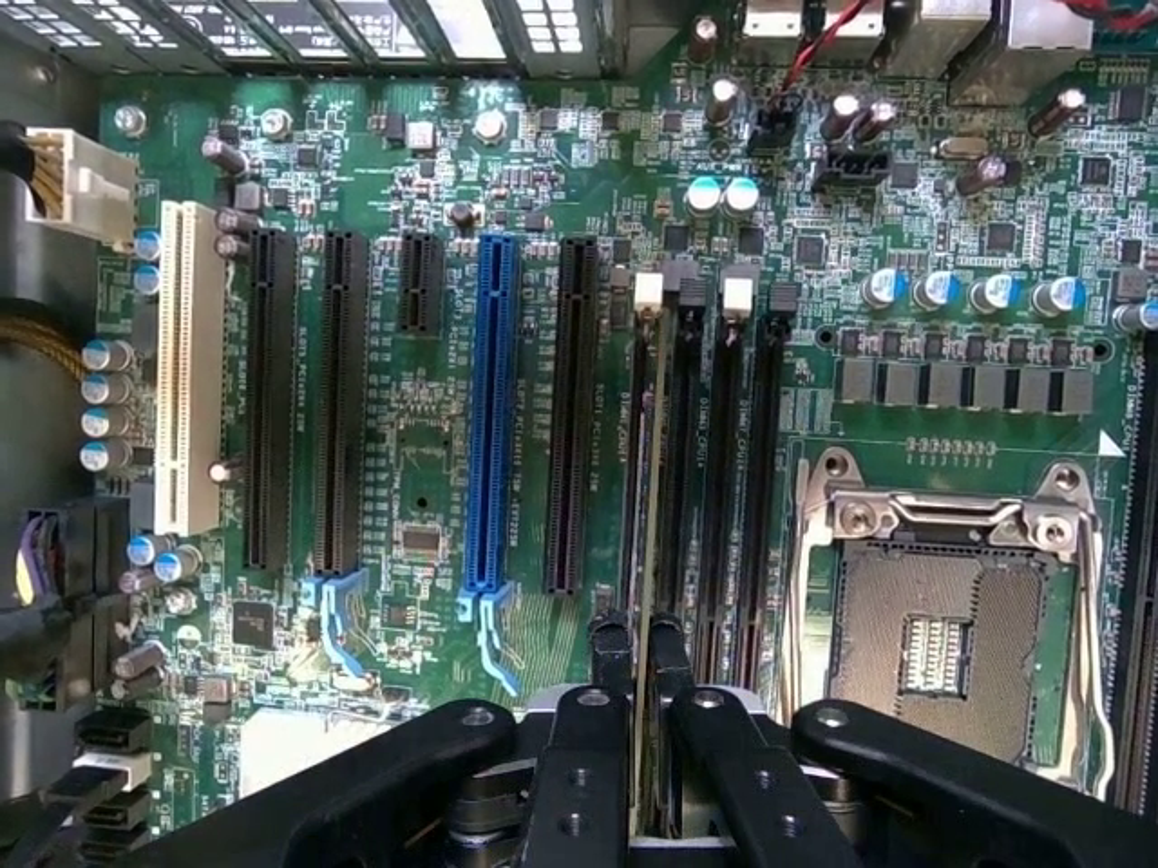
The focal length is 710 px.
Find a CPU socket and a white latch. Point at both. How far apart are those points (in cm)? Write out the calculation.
CPU socket: pixel (941, 624), depth ≈ 17.8 cm
White latch: pixel (650, 288), depth ≈ 16.5 cm
Gap across the image ≈ 11.1 cm
Depth gap = 17.8 - 16.5 = 1.3 cm
Distance = √(gap across the image² + depth gap²) = √(11.1² + 1.3²) = 11.2 cm
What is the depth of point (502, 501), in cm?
18.4
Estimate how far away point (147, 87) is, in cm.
19.2
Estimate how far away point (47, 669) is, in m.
0.173
